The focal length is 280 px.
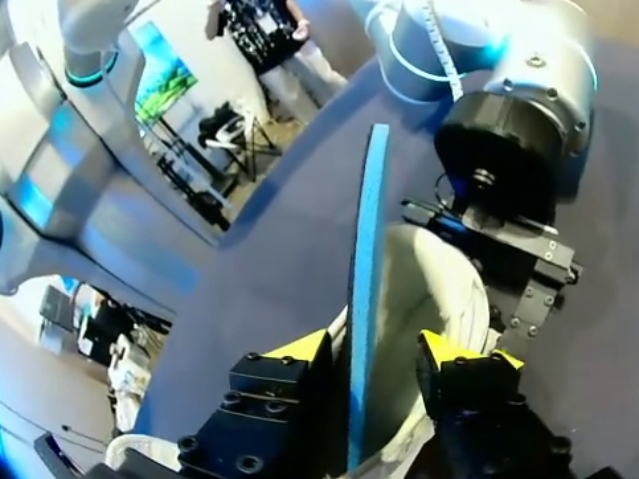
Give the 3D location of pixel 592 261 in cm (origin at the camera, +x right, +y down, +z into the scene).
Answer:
(20.8, 2.0, 13.8)

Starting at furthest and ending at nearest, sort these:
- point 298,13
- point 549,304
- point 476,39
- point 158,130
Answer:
point 158,130
point 298,13
point 476,39
point 549,304

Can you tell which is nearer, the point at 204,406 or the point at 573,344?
the point at 573,344

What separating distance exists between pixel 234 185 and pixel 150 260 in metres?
1.929

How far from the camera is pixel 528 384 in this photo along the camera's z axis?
130 millimetres

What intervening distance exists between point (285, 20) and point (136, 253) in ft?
4.632

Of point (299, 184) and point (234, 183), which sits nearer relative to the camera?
point (299, 184)

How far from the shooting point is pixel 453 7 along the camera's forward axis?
149mm

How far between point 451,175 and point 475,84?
322 mm

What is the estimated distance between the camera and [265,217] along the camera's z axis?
15.86 inches

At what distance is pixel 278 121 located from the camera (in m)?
2.860

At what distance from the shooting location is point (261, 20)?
1.166m

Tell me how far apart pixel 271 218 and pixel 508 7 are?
1.261 feet

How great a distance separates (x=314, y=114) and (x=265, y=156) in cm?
82.5

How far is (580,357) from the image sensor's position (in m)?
0.114

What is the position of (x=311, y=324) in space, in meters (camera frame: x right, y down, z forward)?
(-0.009, 0.081, 0.258)

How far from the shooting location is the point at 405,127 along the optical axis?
0.352 meters

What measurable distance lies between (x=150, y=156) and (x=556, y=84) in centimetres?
79.6

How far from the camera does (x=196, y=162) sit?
2373 millimetres

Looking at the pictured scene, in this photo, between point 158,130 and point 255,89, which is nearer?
point 158,130

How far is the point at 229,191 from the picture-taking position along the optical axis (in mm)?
2399

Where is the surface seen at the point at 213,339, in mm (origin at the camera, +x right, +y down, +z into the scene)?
(-140, 126, 324)

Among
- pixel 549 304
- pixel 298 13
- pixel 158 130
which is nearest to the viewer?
pixel 549 304
